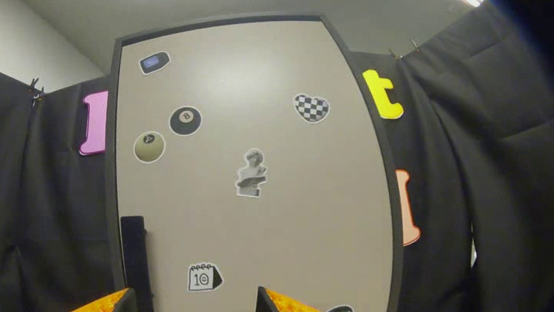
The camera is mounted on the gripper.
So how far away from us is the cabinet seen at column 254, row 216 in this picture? 25.8 cm
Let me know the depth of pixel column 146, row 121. 27.4 cm
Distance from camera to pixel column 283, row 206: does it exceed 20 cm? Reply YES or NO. YES
